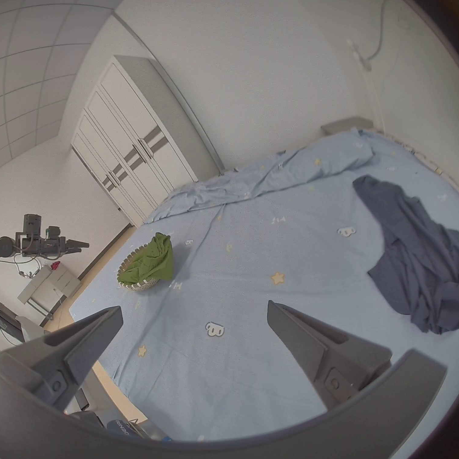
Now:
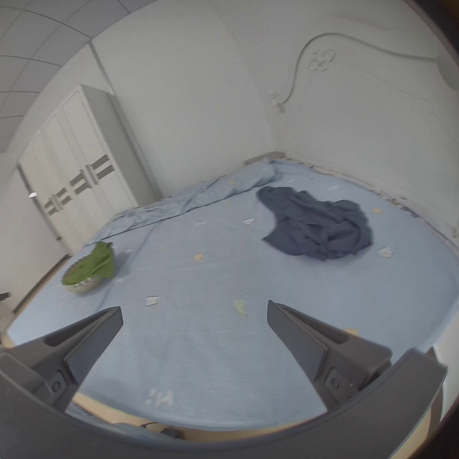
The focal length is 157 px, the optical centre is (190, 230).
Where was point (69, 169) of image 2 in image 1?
[121, 145]
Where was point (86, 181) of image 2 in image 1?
[140, 156]
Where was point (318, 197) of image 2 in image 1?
[430, 211]
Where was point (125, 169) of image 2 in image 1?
[179, 139]
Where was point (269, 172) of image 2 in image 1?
[365, 151]
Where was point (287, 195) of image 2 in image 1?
[397, 200]
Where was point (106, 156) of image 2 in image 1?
[157, 128]
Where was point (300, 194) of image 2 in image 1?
[413, 203]
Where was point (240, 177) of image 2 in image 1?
[327, 154]
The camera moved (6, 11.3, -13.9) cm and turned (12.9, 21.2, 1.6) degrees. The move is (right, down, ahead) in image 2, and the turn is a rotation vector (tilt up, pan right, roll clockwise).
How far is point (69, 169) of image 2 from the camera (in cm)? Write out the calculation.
Same point in image 1: (121, 145)
Lens distortion: too large to triangulate
Depth ≈ 149.6 cm
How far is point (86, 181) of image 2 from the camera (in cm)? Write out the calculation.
Same point in image 1: (140, 156)
Lens distortion: too large to triangulate
Depth ≈ 155.0 cm
